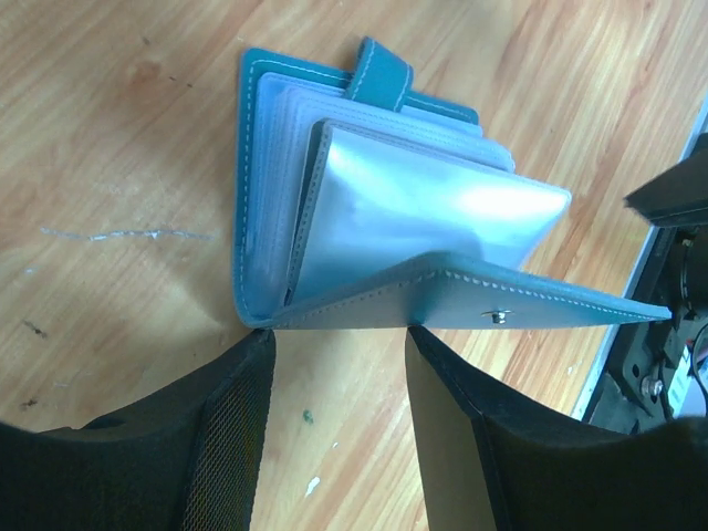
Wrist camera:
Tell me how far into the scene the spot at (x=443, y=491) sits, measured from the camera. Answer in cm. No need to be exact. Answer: ~9cm.
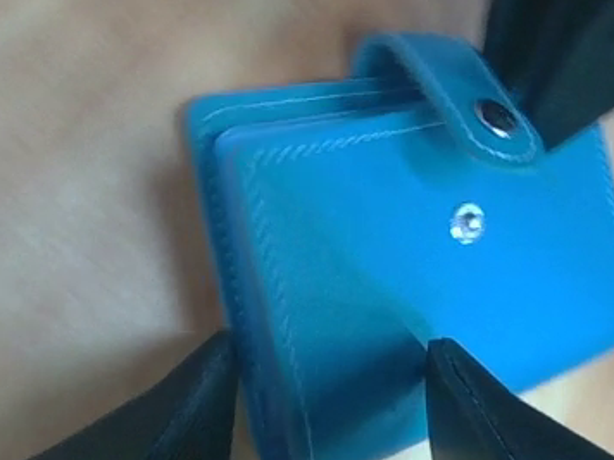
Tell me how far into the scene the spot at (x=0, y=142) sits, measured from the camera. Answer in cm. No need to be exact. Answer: ~14cm.
